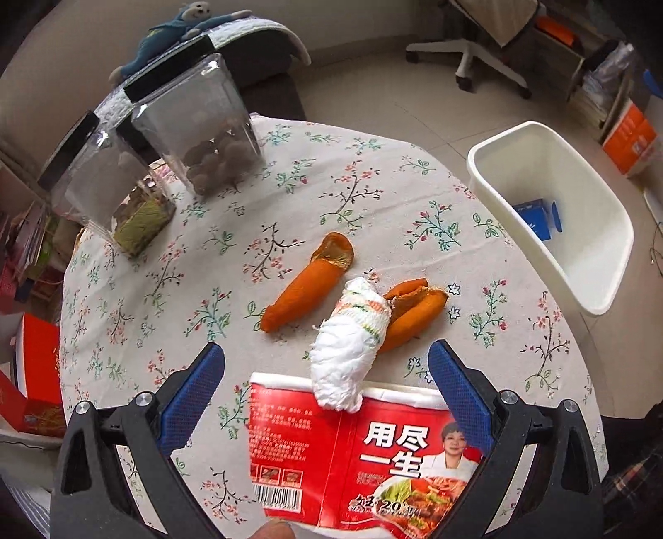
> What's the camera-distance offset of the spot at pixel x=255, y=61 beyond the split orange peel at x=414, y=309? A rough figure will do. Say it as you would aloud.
Nineteen centimetres.
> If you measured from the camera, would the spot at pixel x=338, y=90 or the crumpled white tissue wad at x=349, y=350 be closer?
The crumpled white tissue wad at x=349, y=350.
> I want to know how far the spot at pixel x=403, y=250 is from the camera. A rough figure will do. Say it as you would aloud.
Nineteen centimetres.
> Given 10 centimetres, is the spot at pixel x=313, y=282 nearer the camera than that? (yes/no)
No.
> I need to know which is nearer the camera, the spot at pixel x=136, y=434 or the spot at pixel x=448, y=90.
The spot at pixel x=136, y=434.
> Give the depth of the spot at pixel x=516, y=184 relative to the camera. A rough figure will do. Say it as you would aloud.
Thirty centimetres.
